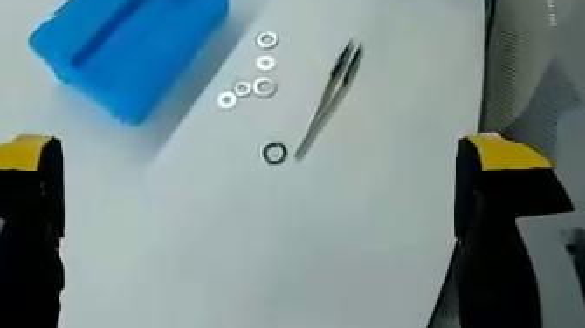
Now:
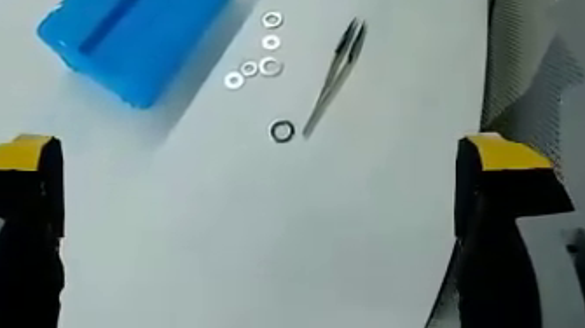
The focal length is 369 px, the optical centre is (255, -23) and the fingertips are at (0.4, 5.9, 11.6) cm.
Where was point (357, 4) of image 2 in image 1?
[353, 27]
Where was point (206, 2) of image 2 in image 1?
[201, 19]
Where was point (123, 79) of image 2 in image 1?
[114, 94]
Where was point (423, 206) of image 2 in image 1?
[417, 226]
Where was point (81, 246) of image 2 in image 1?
[79, 251]
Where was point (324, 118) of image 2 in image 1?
[318, 141]
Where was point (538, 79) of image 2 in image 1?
[535, 102]
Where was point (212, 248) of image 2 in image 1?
[202, 265]
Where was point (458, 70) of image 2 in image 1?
[454, 95]
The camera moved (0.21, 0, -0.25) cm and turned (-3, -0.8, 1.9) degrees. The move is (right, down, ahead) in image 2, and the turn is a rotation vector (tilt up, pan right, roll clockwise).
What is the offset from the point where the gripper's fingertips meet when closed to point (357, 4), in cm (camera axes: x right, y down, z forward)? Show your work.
In image 1: (353, 27)
Lens distortion: small
Without the rotation = (353, 27) rotated by (3, 0.8, -1.9) degrees = (359, 4)
Parallax in x = 359 - 357 = 2 px, too small to triangulate
Depth by eye: about 34.4 cm
Right of the camera: about 9.7 cm
Down from the camera: about 2.6 cm
From the fingertips = (right, down, depth) - fingertips = (9.7, 2.6, 34.4) - (0.4, 5.9, 11.6) = (9.3, -3.3, 22.8) cm
Between the fingers? no
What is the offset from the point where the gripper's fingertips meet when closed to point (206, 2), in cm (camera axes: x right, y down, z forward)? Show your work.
In image 1: (201, 19)
Lens distortion: small
Without the rotation = (201, 19) rotated by (3, 0.8, -1.9) degrees = (208, 1)
Parallax in x = 208 - 206 = 2 px, too small to triangulate
Depth by eye: about 32.7 cm
Right of the camera = (x - centre x) * depth / focal length = (206 - 255) * 32.7 / 369 = -4.3 cm
Down from the camera = (y - centre y) * depth / focal length = (2 - (-23)) * 32.7 / 369 = 2.2 cm
From the fingertips = (right, down, depth) - fingertips = (-4.3, 2.2, 32.7) - (0.4, 5.9, 11.6) = (-4.7, -3.7, 21.1) cm
Between the fingers? no
